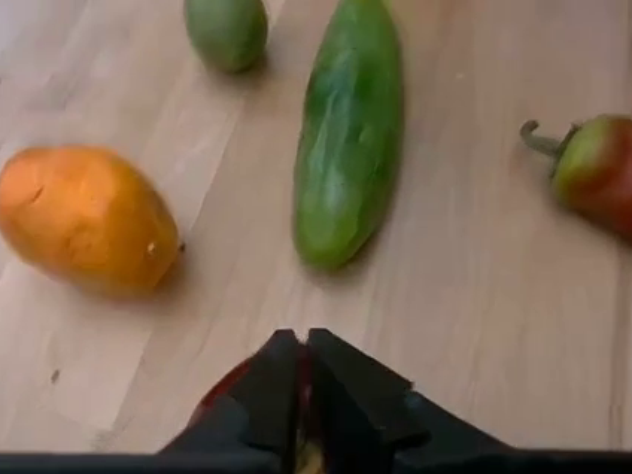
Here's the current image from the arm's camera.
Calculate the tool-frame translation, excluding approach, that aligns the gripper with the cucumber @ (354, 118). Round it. The in-plane displacement from the gripper axis to the cucumber @ (354, 118) amounts to 3 centimetres to the right and 5 centimetres up.
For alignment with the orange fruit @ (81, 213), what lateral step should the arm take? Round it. 8 centimetres to the left.
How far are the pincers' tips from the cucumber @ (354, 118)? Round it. The fingertips are 13 centimetres from the cucumber @ (354, 118).
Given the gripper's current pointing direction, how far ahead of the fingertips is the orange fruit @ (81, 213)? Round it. Estimated 9 centimetres.
